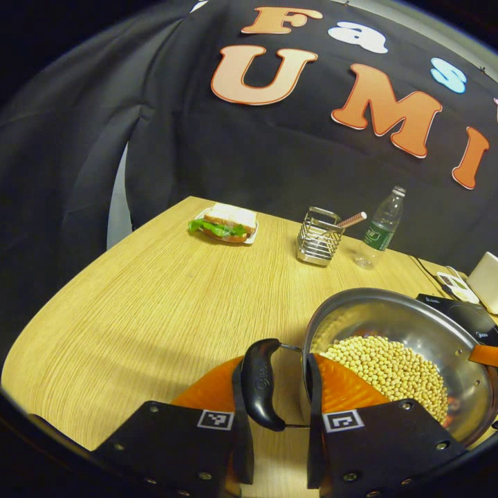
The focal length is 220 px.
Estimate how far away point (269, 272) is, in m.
0.377
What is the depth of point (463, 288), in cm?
51.3
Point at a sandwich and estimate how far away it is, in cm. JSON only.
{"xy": [226, 223], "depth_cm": 40.3}
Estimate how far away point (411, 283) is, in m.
0.490
